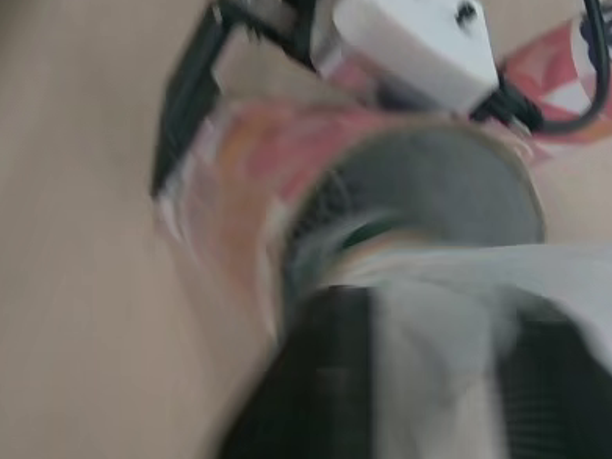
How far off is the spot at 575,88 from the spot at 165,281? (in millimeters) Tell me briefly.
Measured point to point, the spot at 165,281 and the spot at 575,88 are 226 millimeters apart.
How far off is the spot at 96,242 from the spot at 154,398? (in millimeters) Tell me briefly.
Measured point to point, the spot at 154,398 and the spot at 96,242 are 63 millimeters apart.
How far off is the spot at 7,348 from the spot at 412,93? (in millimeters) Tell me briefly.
Measured point to point, the spot at 412,93 and the spot at 7,348 are 156 millimeters apart.
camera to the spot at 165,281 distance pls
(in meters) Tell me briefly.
The spot at 165,281 sits 0.250 meters from the camera.
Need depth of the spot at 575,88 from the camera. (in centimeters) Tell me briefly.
The spot at 575,88 is at a depth of 31.1 centimeters.
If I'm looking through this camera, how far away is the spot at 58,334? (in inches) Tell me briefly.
The camera sees the spot at 58,334 at a depth of 8.7 inches.
